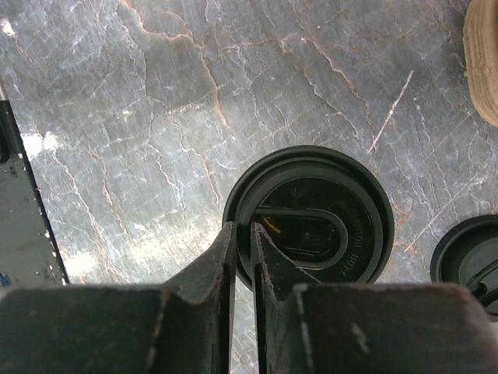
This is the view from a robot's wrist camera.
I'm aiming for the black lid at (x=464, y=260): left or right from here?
right
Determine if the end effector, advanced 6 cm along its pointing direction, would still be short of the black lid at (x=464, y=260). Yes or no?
no
